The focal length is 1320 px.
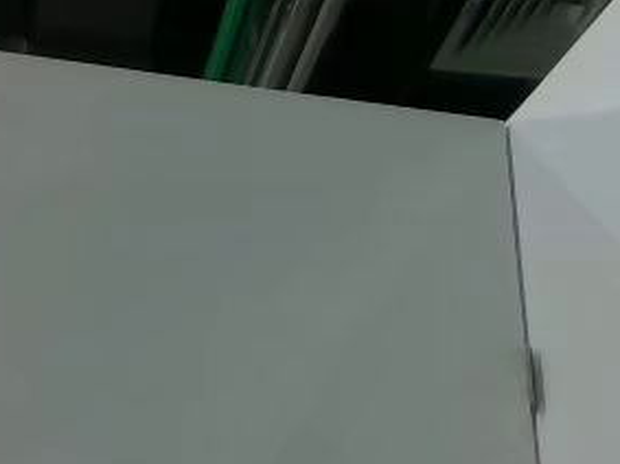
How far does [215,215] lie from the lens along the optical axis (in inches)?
34.26

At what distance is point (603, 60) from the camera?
888mm

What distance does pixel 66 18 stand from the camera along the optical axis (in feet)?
11.392

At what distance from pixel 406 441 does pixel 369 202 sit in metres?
0.174

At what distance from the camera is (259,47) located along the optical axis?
3211 millimetres

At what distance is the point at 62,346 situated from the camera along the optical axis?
2.593 ft

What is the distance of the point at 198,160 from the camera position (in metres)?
0.888

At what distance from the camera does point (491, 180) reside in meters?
0.954

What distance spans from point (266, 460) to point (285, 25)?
2.329 m

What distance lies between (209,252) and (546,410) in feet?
0.805

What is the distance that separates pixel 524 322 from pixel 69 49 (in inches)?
111.62

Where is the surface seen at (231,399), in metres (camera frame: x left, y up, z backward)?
(0.048, -0.103, -0.806)

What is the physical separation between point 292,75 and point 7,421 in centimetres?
248.0

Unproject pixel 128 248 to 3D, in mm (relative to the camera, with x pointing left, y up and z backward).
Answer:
(115, -10, -836)

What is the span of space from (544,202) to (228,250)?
0.230m

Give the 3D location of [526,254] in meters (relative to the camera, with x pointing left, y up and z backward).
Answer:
(-0.153, -0.017, -0.943)

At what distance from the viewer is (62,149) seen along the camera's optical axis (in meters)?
0.859

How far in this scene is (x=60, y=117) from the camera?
87.2cm
